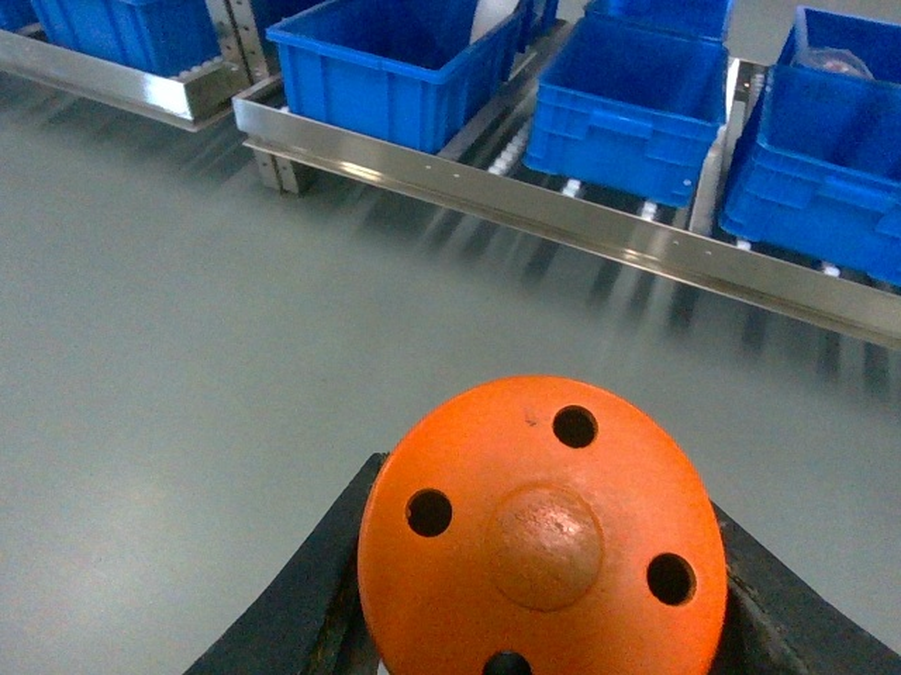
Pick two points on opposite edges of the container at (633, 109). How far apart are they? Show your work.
Real size ≈ 30.0 cm
Edges: (540, 88), (717, 129)
Size in pixels = sqrt((717 - 540)^2 + (129 - 88)^2) = 182 px
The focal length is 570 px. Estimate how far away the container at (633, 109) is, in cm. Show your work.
Depth = focal length * real size / size in pixels = 570 * 30.0 / 182 = 94.0 cm
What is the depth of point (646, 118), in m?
0.94
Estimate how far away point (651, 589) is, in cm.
6.7
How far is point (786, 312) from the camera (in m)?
0.97
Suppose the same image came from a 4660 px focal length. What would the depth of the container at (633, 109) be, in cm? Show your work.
Depth = focal length * real size / size in pixels = 4660 * 30.0 / 182 = 768.1 cm
